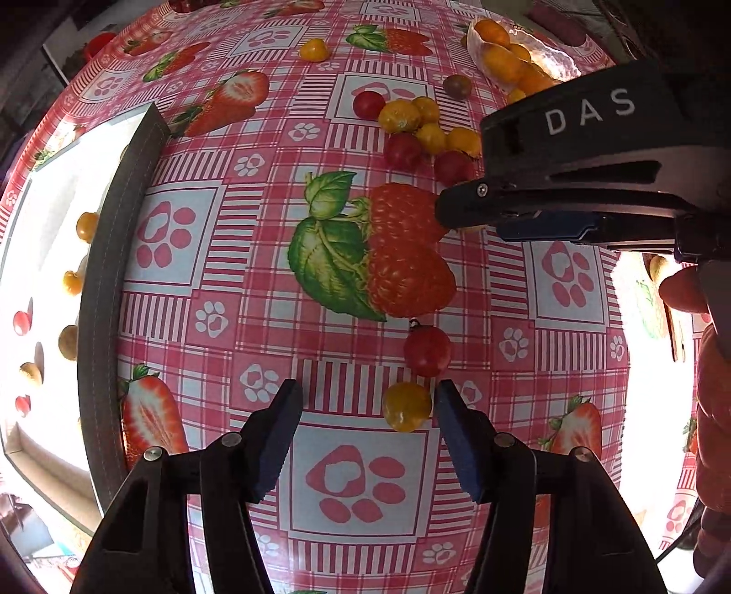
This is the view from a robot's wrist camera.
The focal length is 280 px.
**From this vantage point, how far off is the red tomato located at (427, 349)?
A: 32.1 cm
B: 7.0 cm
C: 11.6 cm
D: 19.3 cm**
C: 11.6 cm

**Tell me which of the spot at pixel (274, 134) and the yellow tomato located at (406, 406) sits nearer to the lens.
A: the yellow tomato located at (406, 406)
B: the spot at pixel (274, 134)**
A: the yellow tomato located at (406, 406)

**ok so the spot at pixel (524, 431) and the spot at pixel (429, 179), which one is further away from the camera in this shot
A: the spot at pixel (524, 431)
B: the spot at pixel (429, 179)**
B: the spot at pixel (429, 179)

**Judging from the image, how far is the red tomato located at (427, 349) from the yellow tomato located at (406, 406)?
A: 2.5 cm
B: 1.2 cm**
A: 2.5 cm

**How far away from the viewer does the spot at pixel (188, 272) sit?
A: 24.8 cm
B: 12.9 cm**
B: 12.9 cm

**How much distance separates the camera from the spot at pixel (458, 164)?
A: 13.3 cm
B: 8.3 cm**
A: 13.3 cm

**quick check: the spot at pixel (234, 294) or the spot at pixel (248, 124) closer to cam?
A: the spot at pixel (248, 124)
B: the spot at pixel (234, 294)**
B: the spot at pixel (234, 294)

